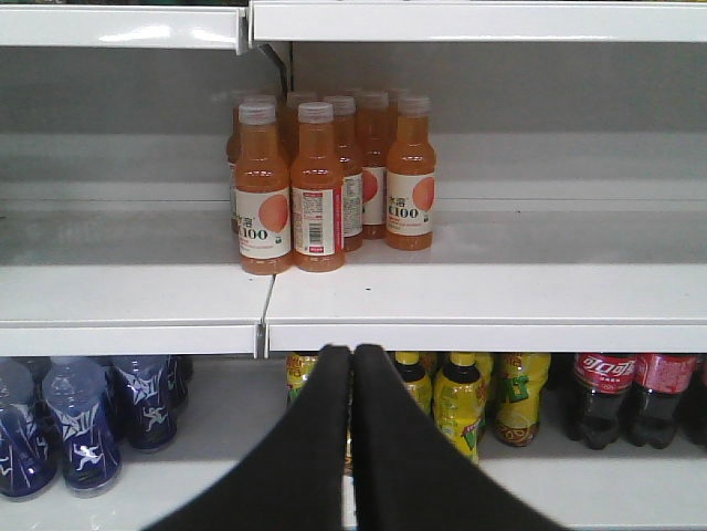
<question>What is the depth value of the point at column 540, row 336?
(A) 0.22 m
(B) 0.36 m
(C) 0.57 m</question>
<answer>C</answer>
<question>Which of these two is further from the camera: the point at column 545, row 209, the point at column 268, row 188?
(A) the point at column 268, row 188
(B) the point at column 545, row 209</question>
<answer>B</answer>
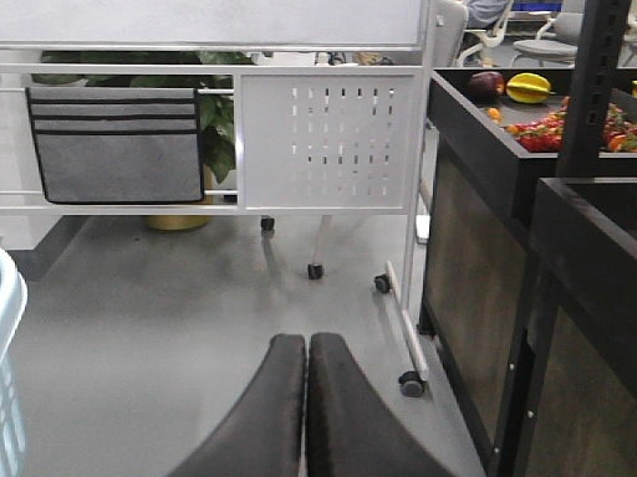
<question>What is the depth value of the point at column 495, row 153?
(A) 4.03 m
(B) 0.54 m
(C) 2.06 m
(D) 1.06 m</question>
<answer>D</answer>
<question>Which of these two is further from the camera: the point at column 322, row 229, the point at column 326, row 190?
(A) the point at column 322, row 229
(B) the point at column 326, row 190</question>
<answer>A</answer>
